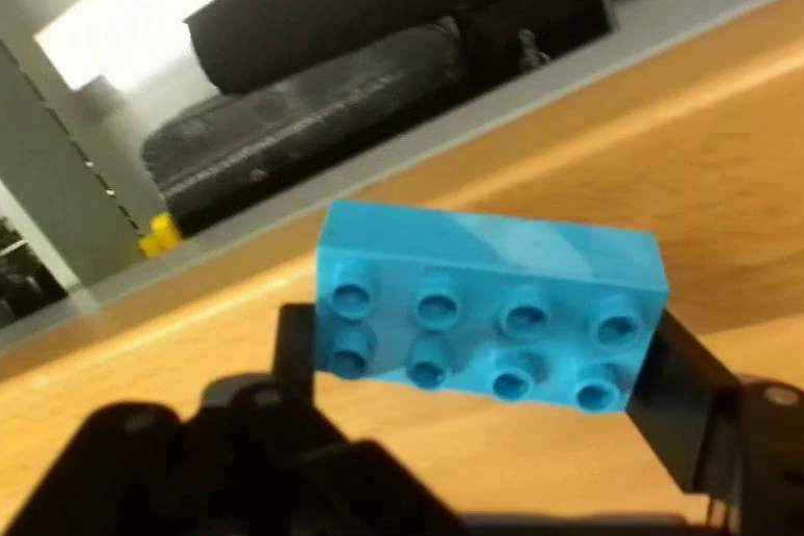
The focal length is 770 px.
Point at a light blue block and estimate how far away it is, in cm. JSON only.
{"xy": [480, 298], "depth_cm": 14.1}
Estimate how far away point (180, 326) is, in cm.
21.9
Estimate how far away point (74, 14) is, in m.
0.31
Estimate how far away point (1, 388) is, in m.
0.26
